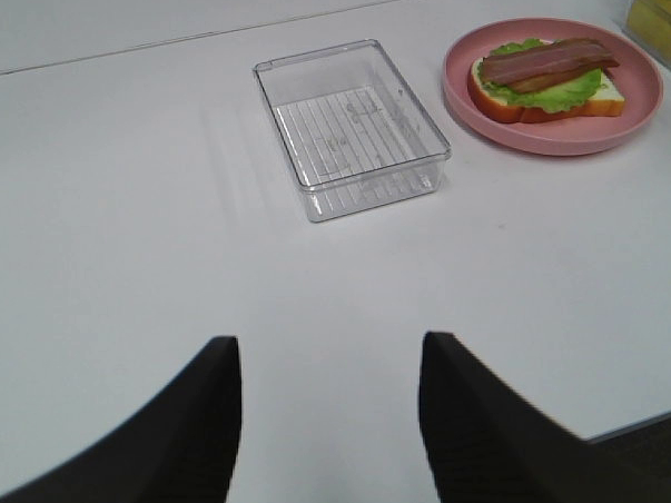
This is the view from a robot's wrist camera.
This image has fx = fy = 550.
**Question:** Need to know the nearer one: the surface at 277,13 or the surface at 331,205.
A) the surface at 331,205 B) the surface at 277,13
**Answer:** A

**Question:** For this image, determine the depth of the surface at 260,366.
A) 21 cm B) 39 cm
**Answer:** B

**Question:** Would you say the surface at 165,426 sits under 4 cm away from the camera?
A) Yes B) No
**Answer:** B

